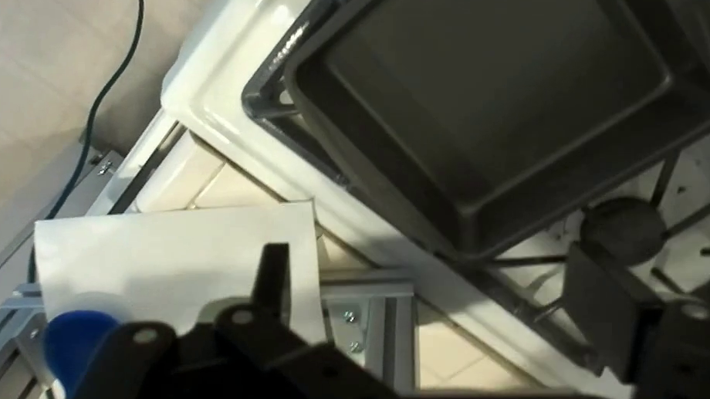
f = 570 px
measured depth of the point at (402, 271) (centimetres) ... 56
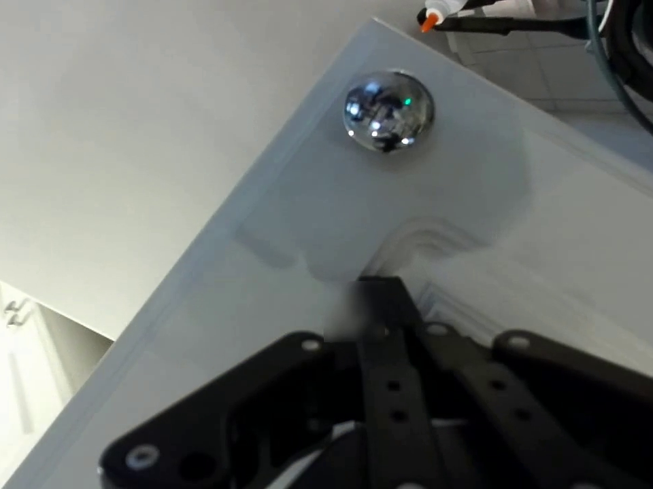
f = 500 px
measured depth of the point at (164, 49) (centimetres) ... 61
